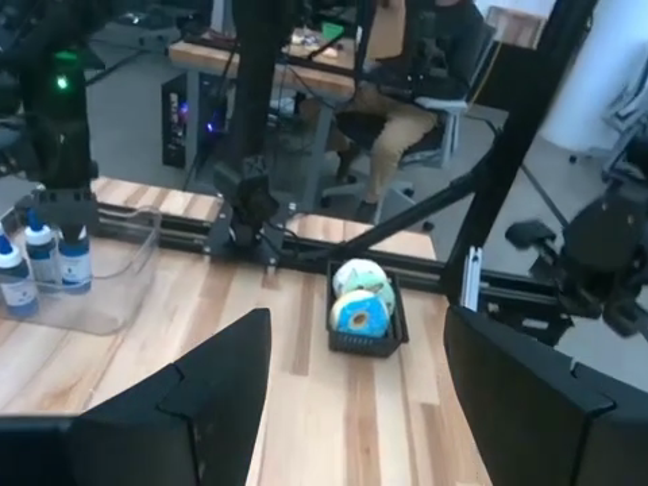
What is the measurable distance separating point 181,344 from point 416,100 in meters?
1.70

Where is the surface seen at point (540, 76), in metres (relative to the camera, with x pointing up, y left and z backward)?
(0.214, -0.277, -0.558)

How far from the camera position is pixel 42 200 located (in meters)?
0.43

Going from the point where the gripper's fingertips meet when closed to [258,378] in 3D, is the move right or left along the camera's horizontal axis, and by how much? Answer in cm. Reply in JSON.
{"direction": "left", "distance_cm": 2.4}

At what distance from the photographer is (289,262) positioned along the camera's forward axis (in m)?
0.75

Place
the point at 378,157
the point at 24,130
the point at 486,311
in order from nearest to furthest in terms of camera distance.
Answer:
1. the point at 24,130
2. the point at 486,311
3. the point at 378,157

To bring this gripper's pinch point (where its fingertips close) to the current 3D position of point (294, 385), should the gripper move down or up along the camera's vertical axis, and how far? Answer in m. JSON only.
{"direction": "down", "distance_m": 0.163}

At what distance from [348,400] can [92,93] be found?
391.2 centimetres

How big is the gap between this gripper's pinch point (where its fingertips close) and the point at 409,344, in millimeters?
578

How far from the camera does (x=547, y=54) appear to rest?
548 millimetres

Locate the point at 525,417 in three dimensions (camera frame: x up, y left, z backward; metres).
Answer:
(-0.029, -0.033, -0.072)

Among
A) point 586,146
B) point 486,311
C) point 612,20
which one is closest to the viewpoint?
point 486,311

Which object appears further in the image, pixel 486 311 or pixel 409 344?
pixel 486 311

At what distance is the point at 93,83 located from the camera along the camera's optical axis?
384.4cm

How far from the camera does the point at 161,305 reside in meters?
0.63

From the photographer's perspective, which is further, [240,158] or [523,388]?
[240,158]

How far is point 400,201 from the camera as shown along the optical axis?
8.123ft

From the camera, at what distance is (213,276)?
0.70m

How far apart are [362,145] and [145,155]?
1562 mm

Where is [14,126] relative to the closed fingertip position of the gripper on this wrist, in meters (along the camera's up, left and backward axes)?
(0.136, 0.318, -0.322)

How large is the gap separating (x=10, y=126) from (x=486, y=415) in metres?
0.51

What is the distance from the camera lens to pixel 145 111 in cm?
351.7

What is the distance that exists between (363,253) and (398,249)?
0.11m

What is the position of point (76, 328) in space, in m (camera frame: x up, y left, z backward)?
(-0.112, 0.324, -0.567)

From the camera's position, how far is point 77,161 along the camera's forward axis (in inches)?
17.92

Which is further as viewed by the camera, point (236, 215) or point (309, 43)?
point (309, 43)

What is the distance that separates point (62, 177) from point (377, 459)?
462mm
